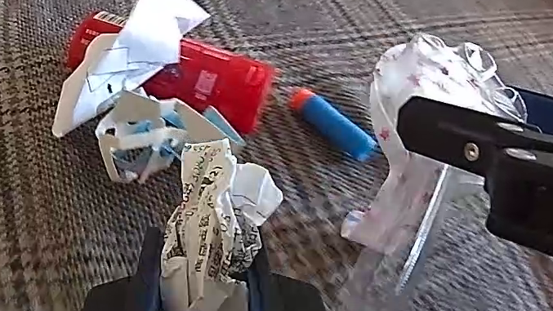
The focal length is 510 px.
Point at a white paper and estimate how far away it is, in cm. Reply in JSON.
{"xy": [211, 237], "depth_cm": 10.1}
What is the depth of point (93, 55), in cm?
18.2
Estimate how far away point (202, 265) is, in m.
0.10
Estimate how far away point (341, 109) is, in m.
0.25
